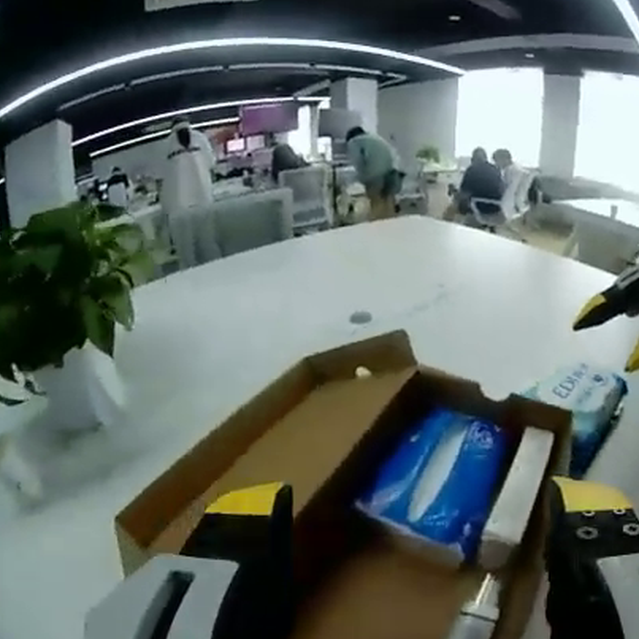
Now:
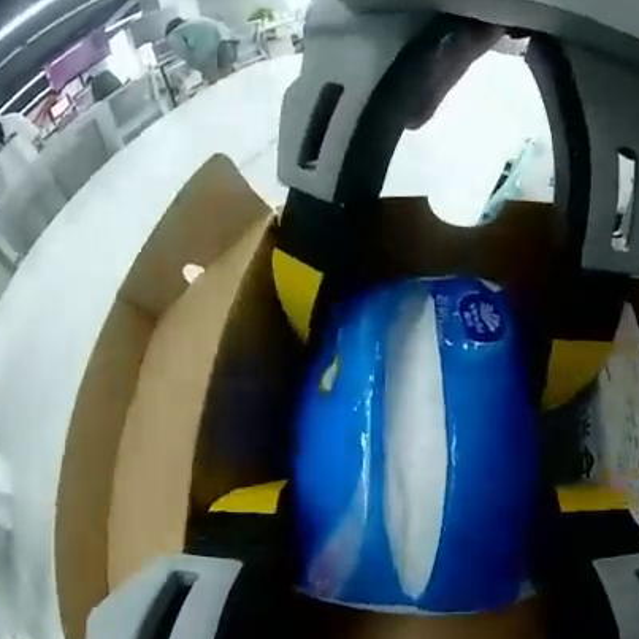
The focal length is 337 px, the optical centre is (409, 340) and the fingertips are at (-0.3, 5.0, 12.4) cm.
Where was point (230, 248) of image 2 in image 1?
[387, 370]
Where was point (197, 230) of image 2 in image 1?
[375, 356]
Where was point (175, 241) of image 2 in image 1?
[360, 354]
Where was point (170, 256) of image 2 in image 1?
[352, 358]
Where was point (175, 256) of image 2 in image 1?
[355, 360]
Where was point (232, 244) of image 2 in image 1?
[389, 369]
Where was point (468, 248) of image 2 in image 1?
[491, 410]
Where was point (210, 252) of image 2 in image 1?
[375, 367]
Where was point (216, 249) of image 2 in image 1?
[379, 367]
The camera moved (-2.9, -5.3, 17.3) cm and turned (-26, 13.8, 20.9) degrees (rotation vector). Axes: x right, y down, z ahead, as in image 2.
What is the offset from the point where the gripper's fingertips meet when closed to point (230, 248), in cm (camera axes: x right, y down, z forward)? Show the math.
Match in image 1: (387, 370)
Lens distortion: too large to triangulate
Depth by eye ≈ 13.9 cm
Right of the camera ≈ -8.4 cm
Down from the camera ≈ -4.4 cm
Offset = (right, down, depth) - fingertips = (-8.4, -4.4, 13.9) - (-0.3, 5.0, 12.4) = (-8.1, -9.4, 1.5) cm
Between the fingers? no
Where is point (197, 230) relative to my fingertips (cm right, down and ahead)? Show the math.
Match in image 1: (375, 356)
Lens distortion: too large to triangulate
Depth by eye ≈ 13.6 cm
Right of the camera ≈ -10.5 cm
Down from the camera ≈ -5.4 cm
Offset = (right, down, depth) - fingertips = (-10.5, -5.4, 13.6) - (-0.3, 5.0, 12.4) = (-10.2, -10.4, 1.2) cm
Between the fingers? no
